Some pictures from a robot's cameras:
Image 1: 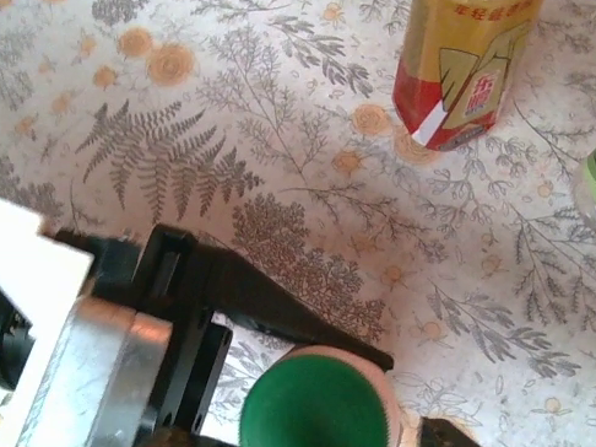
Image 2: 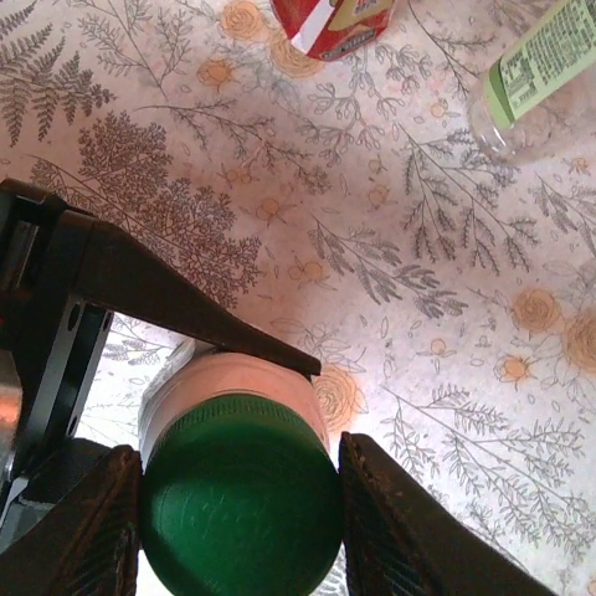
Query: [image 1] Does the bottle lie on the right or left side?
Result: Right
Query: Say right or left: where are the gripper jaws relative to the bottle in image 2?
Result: Left
